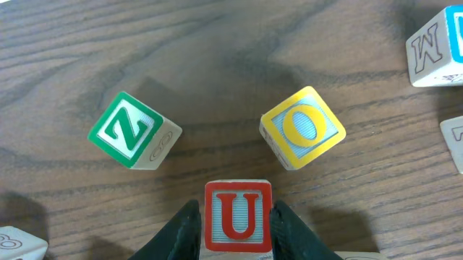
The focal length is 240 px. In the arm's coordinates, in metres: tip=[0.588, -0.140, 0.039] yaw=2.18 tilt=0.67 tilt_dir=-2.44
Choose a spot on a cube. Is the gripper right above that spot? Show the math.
Cube: pixel (435, 44)
Where the gripper would land: (230, 213)
Offset right in the image ≈ 0.101 m
Offset up in the image ≈ 0.081 m
Image right, in the arm's axes = (cos(yaw), sin(yaw)) = (cos(2.18), sin(2.18)) = (-0.572, 0.820)
Image up, in the arm's axes = (-sin(yaw), cos(yaw)) = (-0.820, -0.572)
Move = offset right × image right + offset up × image up = 0.101 × (-0.572, 0.820) + 0.081 × (-0.820, -0.572) = (-0.124, 0.036) m
New position = tip + move = (0.588, -0.140) + (-0.124, 0.036) = (0.464, -0.104) m
Length of the move = √((-0.124)² + 0.036²) = 0.129 m
Lined up (within 0.02 m)? 0.129 ≥ 0.02, so no
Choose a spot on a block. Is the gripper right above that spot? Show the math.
Block: pixel (134, 133)
Where the gripper would land: (230, 213)
Offset right in the image ≈ -0.048 m
Offset up in the image ≈ 0.034 m
Image right, in the arm's axes = (cos(yaw), sin(yaw)) = (cos(2.18), sin(2.18)) = (-0.572, 0.820)
Image up, in the arm's axes = (-sin(yaw), cos(yaw)) = (-0.820, -0.572)
Move = offset right × image right + offset up × image up = -0.048 × (-0.572, 0.820) + 0.034 × (-0.820, -0.572) = (0.000, -0.059) m
New position = tip + move = (0.588, -0.140) + (0.000, -0.059) = (0.588, -0.199) m
Length of the move = √(0.000² + (-0.059)²) = 0.059 m
Lined up (within 0.02 m)? 0.059 ≥ 0.02, so no
